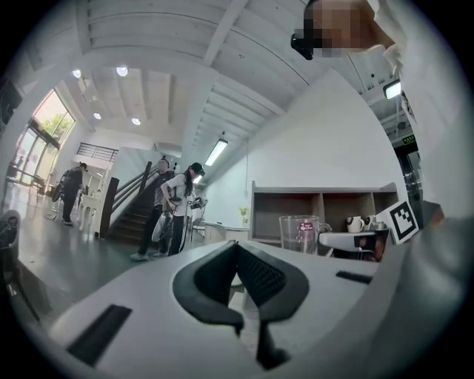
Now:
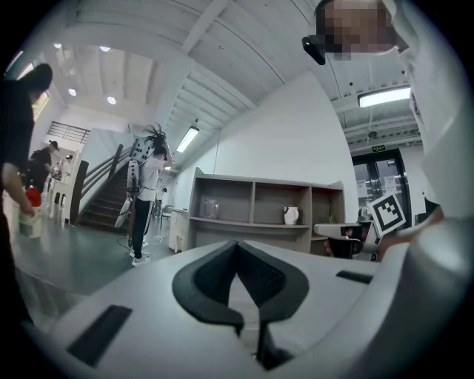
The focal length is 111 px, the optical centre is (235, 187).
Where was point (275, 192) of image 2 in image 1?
[336, 201]
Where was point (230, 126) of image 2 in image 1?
[259, 135]
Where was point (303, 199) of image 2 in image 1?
[365, 206]
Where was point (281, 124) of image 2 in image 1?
[318, 127]
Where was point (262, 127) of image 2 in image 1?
[296, 132]
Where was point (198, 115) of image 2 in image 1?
[225, 128]
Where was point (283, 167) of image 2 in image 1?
[328, 173]
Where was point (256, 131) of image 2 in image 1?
[290, 137]
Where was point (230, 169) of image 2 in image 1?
[266, 179]
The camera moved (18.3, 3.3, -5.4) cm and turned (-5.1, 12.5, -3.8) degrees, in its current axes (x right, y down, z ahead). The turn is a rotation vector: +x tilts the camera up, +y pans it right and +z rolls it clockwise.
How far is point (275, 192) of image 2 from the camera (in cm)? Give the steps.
Match in image 1: (336, 201)
Lens distortion: too large to triangulate
Estimated depth: about 64.8 cm
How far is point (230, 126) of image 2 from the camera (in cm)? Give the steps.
Match in image 1: (259, 135)
Lens distortion: small
Corrected for the turn = (259, 135) rotated by (5.1, -12.5, 3.8) degrees = (239, 125)
Parallax in x = 239 - 230 = 9 px, too small to triangulate
Estimated depth: about 205.5 cm
